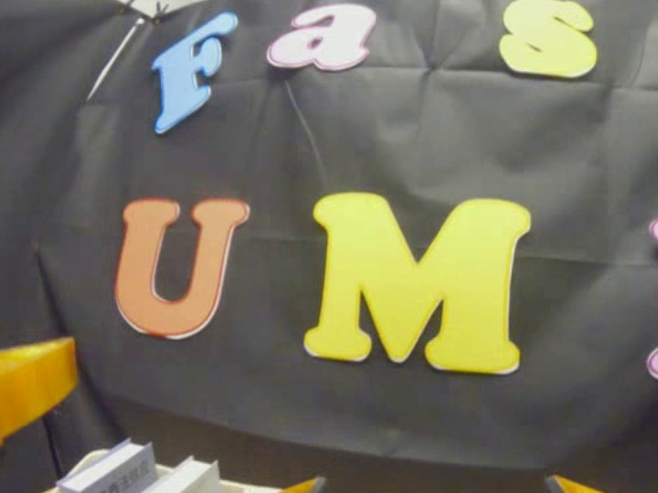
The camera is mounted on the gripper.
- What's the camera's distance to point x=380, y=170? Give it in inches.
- The depth is 29.2 inches.
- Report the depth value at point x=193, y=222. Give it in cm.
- Maybe 83.5 centimeters.
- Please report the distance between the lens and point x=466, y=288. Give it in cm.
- It's roughly 64.6 centimeters from the lens.
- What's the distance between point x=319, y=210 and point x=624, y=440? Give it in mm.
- My estimate is 677 millimeters.
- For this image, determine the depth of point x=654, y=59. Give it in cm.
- It's about 62.8 centimeters away.
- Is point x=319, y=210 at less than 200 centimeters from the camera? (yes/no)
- Yes
